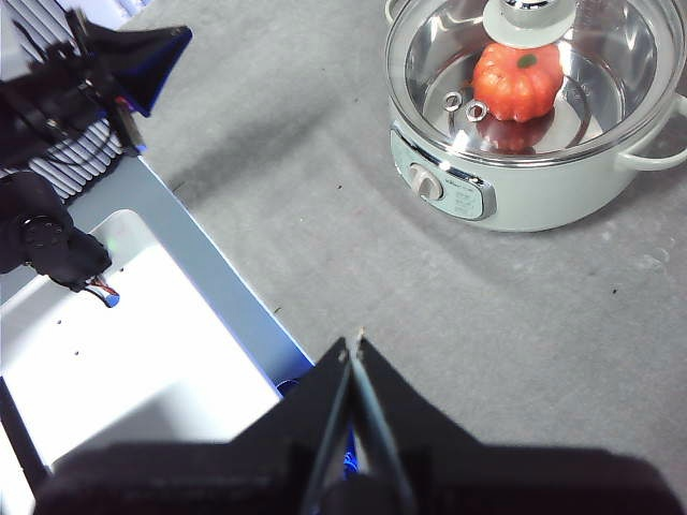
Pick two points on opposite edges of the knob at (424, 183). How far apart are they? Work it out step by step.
Real size ≈ 3.7 cm
Edge pixels: (410, 172), (441, 197)
Size in pixels = sqrt((441 - 410)^2 + (197 - 172)^2) = 40 px
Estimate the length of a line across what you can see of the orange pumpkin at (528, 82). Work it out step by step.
Real size ≈ 8.0 cm
Edge pixels: (472, 81), (561, 83)
Size in pixels = sqrt((561 - 472)^2 + (83 - 81)^2) = 89 px
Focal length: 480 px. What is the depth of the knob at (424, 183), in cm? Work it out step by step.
Depth = focal length * real size / size in pixels = 480 * 3.7 / 40 = 44.4 cm
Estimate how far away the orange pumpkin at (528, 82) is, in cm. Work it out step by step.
Depth = focal length * real size / size in pixels = 480 * 8.0 / 89 = 43.1 cm
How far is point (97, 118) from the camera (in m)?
0.41
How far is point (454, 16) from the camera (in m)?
0.47
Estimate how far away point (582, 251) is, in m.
0.47
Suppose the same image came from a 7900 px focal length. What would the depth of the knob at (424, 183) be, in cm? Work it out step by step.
Depth = focal length * real size / size in pixels = 7900 * 3.7 / 40 = 730.8 cm
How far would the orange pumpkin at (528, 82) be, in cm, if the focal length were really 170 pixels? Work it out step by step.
Depth = focal length * real size / size in pixels = 170 * 8.0 / 89 = 15.3 cm
